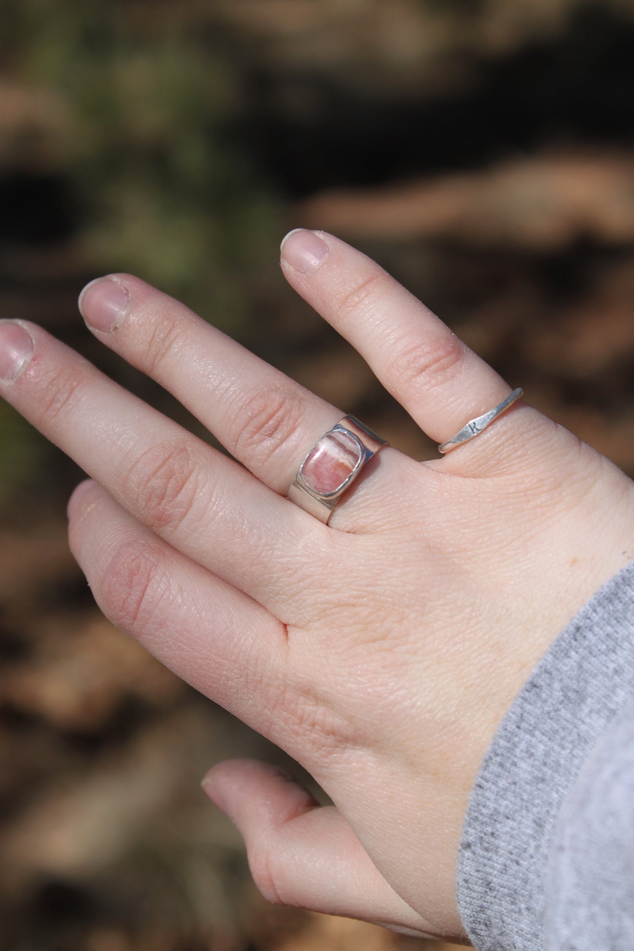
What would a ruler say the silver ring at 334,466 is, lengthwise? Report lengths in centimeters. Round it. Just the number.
2
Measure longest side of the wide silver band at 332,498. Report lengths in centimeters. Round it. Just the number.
2
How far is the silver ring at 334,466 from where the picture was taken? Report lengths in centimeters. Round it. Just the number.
19
